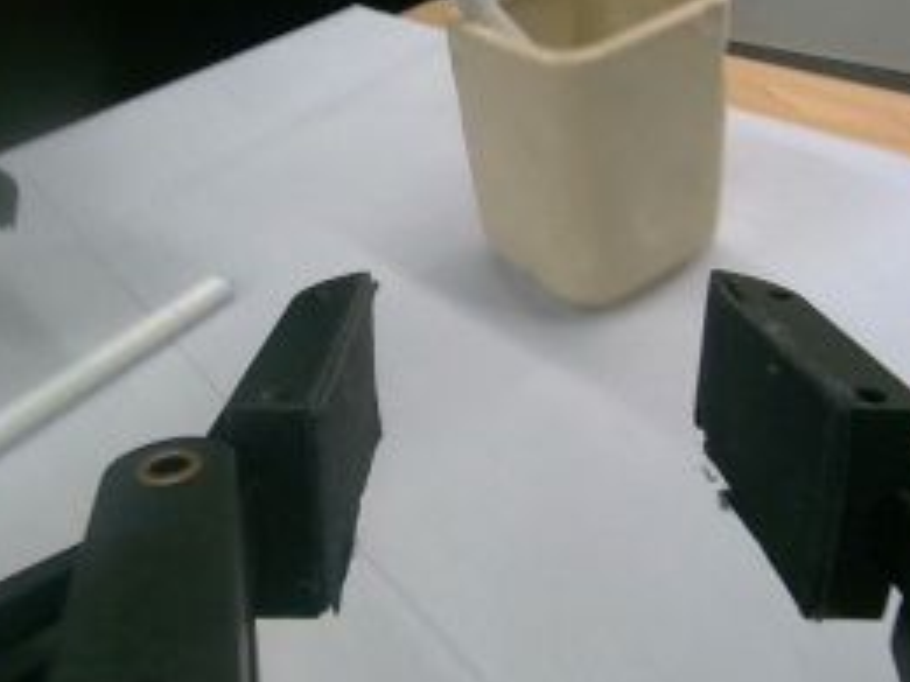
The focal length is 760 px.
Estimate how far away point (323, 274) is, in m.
0.346
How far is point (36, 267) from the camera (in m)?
0.389
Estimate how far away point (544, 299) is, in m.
0.310
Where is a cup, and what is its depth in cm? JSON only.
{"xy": [593, 99], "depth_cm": 23.8}
